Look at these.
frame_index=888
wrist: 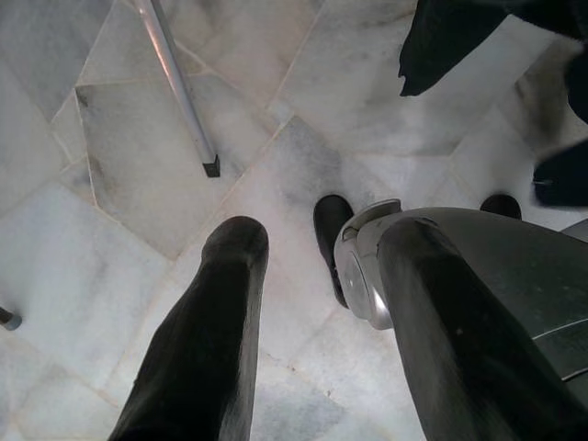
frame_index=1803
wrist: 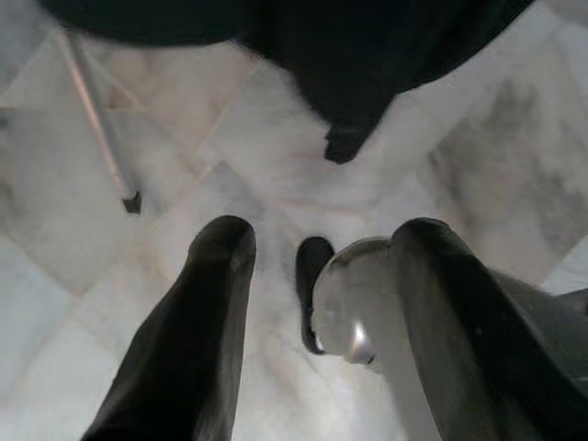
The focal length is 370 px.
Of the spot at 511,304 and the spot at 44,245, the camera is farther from the spot at 44,245.
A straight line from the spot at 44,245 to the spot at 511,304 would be 27.3 inches long.
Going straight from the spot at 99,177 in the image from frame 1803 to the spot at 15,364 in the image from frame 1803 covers 12.9 inches.
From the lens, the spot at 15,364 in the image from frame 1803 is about 23.2 inches away.
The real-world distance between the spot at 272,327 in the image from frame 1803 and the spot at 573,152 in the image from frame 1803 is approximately 24.3 inches.
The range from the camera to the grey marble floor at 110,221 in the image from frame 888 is 24.6 inches.
